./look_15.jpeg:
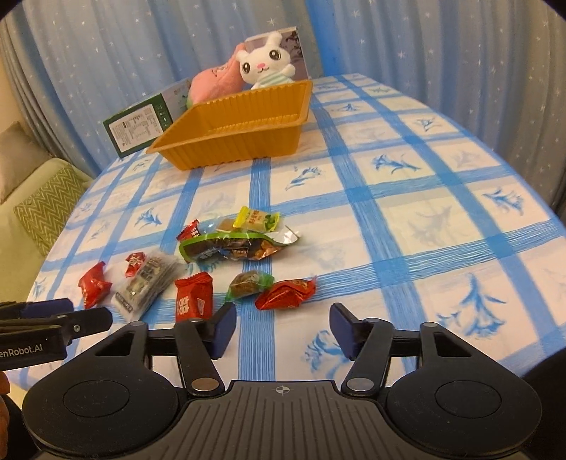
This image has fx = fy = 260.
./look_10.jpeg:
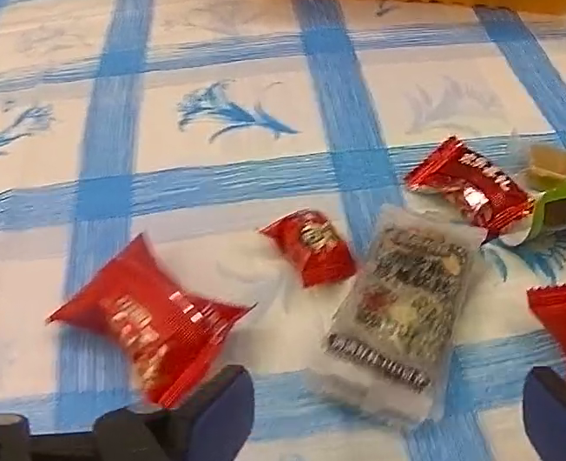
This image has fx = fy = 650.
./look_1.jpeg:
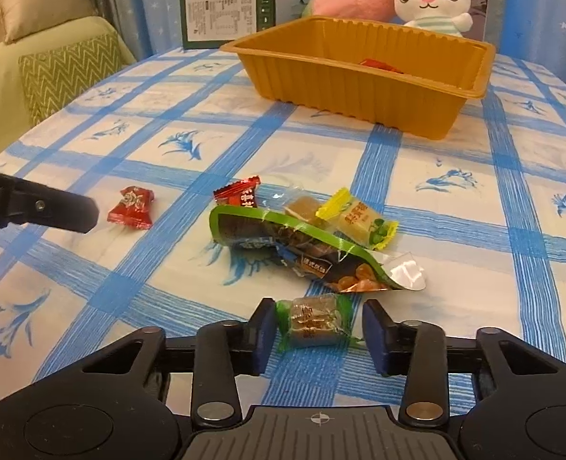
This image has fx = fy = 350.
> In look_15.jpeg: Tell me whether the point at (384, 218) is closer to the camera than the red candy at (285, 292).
no
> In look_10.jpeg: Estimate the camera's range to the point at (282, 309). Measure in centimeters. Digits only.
25
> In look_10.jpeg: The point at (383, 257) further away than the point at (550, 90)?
no
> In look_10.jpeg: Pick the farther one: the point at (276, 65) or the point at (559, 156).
point at (276, 65)
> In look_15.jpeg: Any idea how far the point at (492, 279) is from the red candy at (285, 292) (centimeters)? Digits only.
18
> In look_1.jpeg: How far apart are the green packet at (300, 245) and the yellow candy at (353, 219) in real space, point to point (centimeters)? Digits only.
4
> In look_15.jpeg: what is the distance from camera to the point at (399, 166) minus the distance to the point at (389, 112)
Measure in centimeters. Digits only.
-12
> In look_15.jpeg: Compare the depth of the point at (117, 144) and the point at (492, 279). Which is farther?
point at (117, 144)
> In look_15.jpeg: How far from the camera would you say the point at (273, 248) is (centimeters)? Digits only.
24
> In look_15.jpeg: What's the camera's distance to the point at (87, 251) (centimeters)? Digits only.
35
